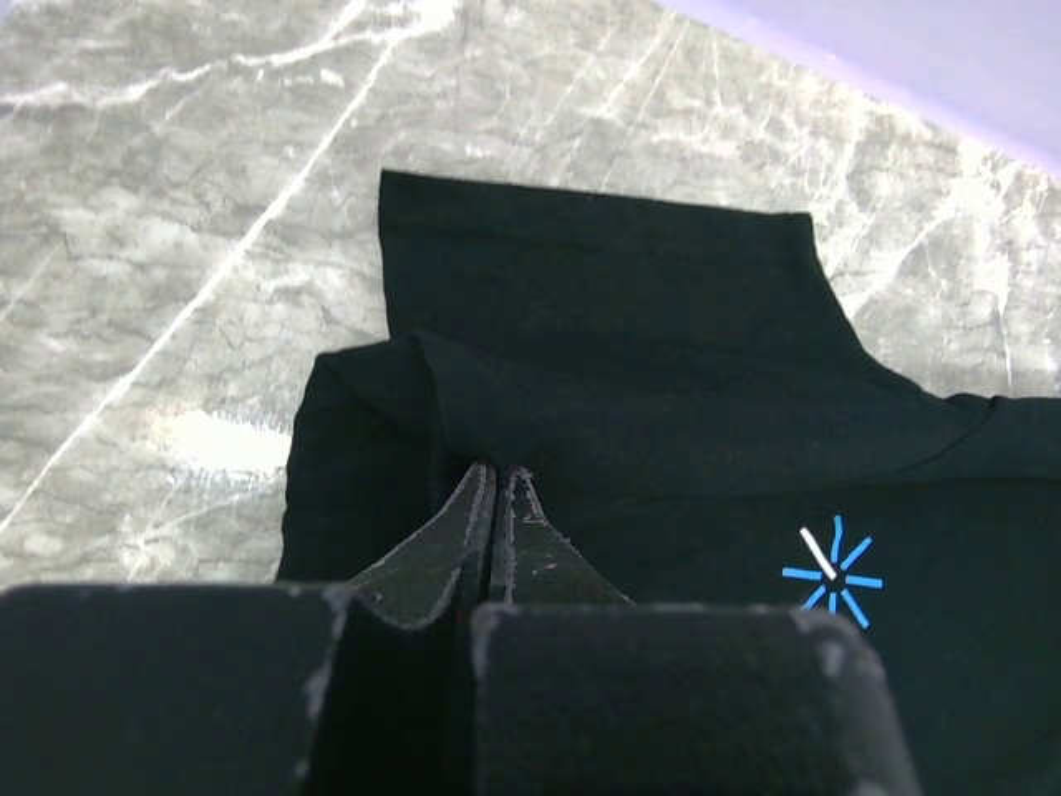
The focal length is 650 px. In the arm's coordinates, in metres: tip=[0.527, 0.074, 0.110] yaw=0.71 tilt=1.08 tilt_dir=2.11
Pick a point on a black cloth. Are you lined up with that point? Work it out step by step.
Black cloth: pixel (657, 355)
Spot straight below the gripper: (436, 491)
Error right in the picture ≈ 0.087 m
Error up in the picture ≈ 0.057 m
Picture right, in the arm's axes = (cos(yaw), sin(yaw)) = (cos(0.71), sin(0.71)) = (0.758, 0.652)
Picture up, in the arm's axes = (-sin(yaw), cos(yaw)) = (-0.652, 0.758)
Move = error right × picture right + error up × picture up = 0.087 × (0.758, 0.652) + 0.057 × (-0.652, 0.758) = (0.029, 0.100) m
New position = tip + move = (0.527, 0.074) + (0.029, 0.100) = (0.556, 0.174) m
Length of the move = √(0.029² + 0.100²) = 0.104 m
Lined up (within 0.02 m)? 0.104 ≥ 0.02, so no
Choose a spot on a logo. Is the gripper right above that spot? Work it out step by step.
Logo: pixel (838, 581)
Spot straight below the gripper: (436, 491)
Error right in the picture ≈ 0.177 m
Error up in the picture ≈ -0.035 m
Picture right, in the arm's axes = (cos(yaw), sin(yaw)) = (cos(0.71), sin(0.71)) = (0.758, 0.652)
Picture up, in the arm's axes = (-sin(yaw), cos(yaw)) = (-0.652, 0.758)
Move = error right × picture right + error up × picture up = 0.177 × (0.758, 0.652) + (-0.035) × (-0.652, 0.758) = (0.157, 0.089) m
New position = tip + move = (0.527, 0.074) + (0.157, 0.089) = (0.684, 0.163) m
Length of the move = √(0.157² + 0.089²) = 0.180 m
Lined up (within 0.02 m)? 0.180 ≥ 0.02, so no
